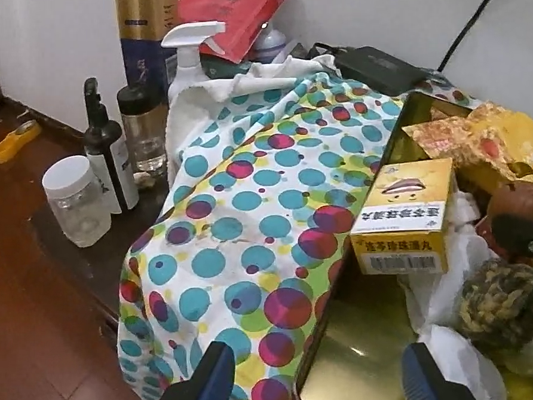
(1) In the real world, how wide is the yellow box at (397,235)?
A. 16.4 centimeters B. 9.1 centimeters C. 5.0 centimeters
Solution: C
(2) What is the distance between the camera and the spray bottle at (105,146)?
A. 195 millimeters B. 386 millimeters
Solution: B
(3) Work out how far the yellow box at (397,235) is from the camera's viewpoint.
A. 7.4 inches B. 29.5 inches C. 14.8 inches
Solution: A
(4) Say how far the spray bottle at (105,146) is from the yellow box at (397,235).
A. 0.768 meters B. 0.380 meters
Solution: B
